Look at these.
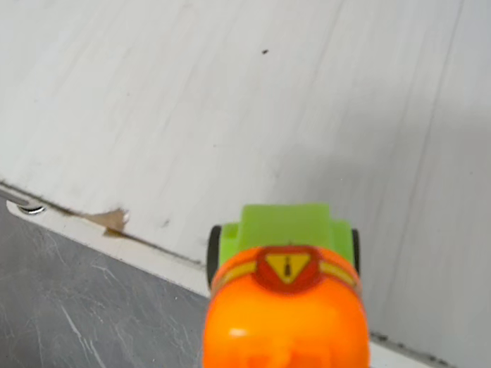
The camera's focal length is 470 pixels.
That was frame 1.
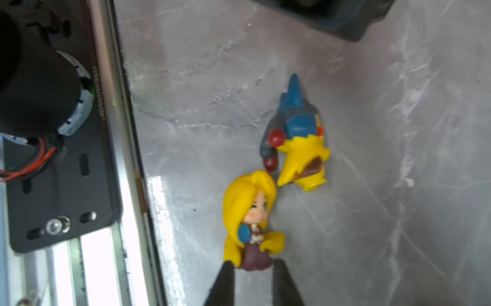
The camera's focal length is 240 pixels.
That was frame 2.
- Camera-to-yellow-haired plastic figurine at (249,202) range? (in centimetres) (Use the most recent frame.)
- 15 centimetres
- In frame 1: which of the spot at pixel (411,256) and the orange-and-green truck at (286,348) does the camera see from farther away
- the spot at pixel (411,256)
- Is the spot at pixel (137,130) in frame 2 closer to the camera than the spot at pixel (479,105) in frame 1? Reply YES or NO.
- NO
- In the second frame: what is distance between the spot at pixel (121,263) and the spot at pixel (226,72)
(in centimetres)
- 16 centimetres
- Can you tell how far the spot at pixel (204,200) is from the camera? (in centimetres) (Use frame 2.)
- 18 centimetres
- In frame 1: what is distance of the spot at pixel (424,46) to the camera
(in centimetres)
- 14 centimetres
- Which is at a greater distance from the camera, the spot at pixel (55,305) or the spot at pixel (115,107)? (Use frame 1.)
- the spot at pixel (55,305)
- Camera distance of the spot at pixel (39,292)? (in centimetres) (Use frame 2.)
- 17 centimetres
